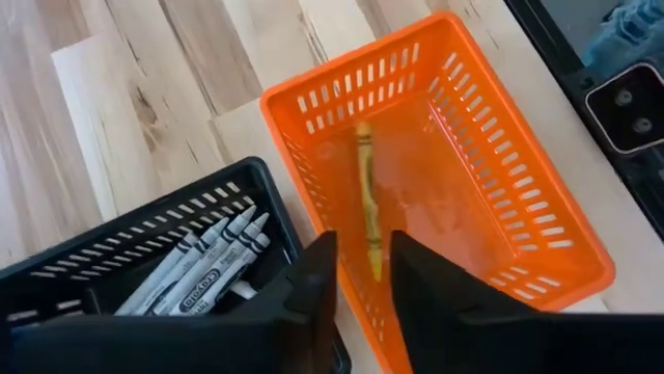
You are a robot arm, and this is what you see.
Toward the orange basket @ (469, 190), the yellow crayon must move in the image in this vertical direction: down.
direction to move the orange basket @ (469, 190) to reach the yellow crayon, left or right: left
